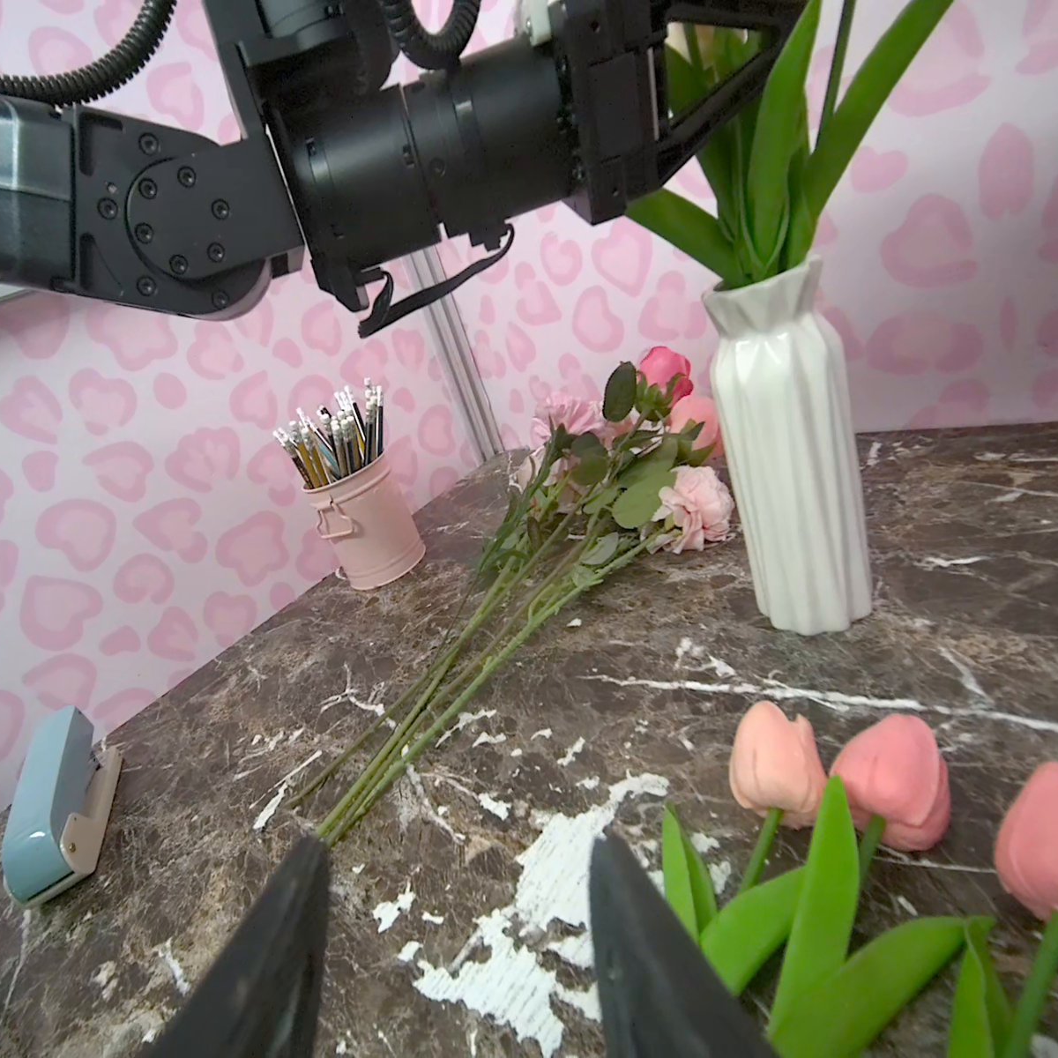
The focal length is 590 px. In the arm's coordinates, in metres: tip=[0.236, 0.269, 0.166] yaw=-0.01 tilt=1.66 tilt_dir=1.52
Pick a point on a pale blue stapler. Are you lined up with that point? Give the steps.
Pale blue stapler: pixel (57, 801)
Where the gripper would land if it went straight down: below the picture
Offset right in the picture ≈ -0.340 m
Offset up in the picture ≈ 0.244 m
Picture right, in the arm's axes = (cos(yaw), sin(yaw)) = (cos(-0.01), sin(-0.01)) = (1.000, -0.010)
Picture up, in the arm's axes = (-sin(yaw), cos(yaw)) = (0.010, 1.000)
Move = offset right × picture right + offset up × picture up = -0.340 × (1.000, -0.010) + 0.244 × (0.010, 1.000) = (-0.338, 0.247) m
Target = tip + move = (0.236, 0.269) + (-0.338, 0.247) = (-0.102, 0.516) m
Length of the move = √((-0.338)² + 0.247²) = 0.419 m
Lined up (within 0.02 m)? 0.419 ≥ 0.02, so no
